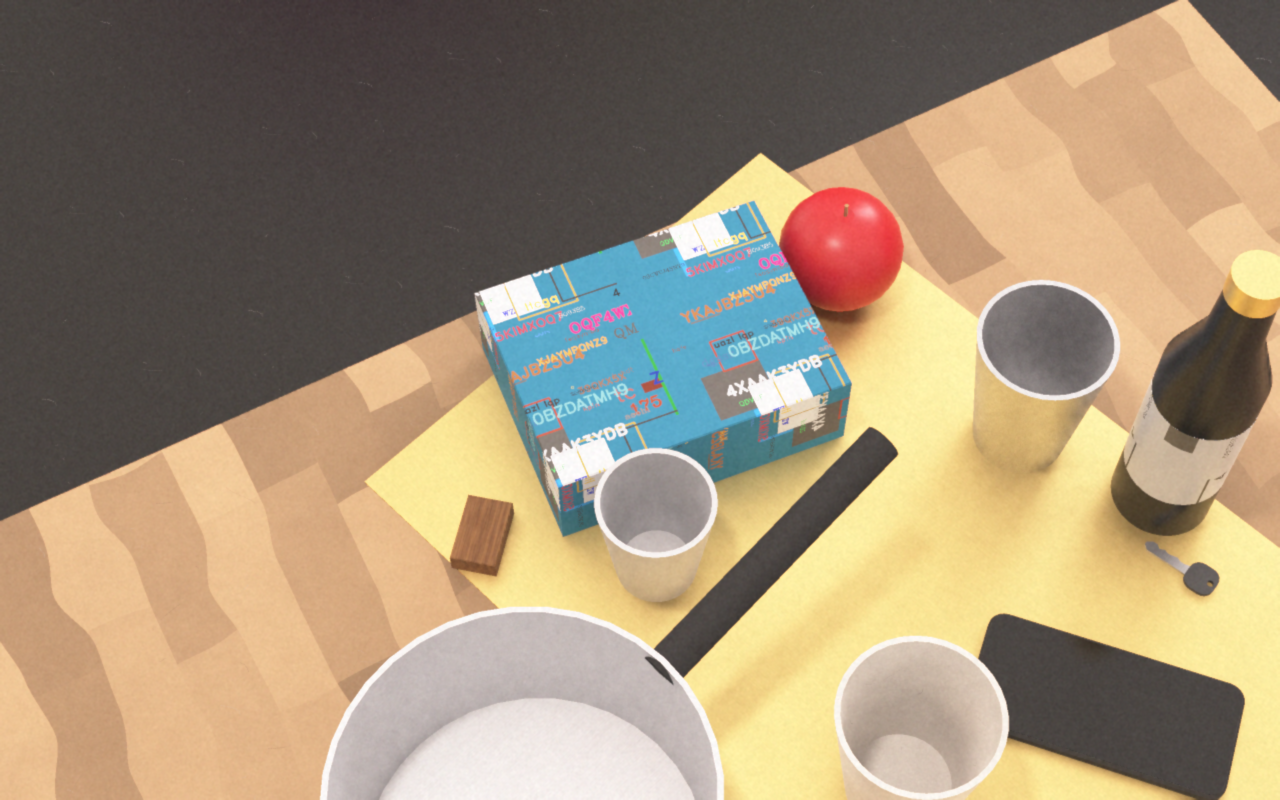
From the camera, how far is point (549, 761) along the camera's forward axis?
109.0 cm

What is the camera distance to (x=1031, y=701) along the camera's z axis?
1.10 m

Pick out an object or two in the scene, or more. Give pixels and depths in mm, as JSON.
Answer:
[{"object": "block", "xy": [482, 535], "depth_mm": 1151}, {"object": "phone", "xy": [1114, 707], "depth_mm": 1098}]

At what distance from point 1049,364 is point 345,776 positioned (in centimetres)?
48.5

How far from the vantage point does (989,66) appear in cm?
220.7

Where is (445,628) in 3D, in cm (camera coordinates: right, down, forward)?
(-10.1, 11.8, 101.1)

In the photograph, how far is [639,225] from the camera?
2.10 m

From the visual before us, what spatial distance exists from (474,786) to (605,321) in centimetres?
28.4

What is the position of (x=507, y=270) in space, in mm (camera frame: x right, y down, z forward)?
(-141, -137, 2070)

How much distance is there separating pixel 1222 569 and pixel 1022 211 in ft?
0.91

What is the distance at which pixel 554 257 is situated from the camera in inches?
81.82

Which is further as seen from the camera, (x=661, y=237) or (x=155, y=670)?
(x=661, y=237)

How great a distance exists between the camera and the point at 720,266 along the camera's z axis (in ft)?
3.89

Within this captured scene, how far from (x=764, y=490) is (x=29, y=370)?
1.09m

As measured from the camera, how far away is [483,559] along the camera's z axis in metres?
1.14

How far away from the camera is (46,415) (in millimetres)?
1985

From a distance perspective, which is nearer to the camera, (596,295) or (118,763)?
(118,763)

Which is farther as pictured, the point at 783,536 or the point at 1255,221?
the point at 1255,221
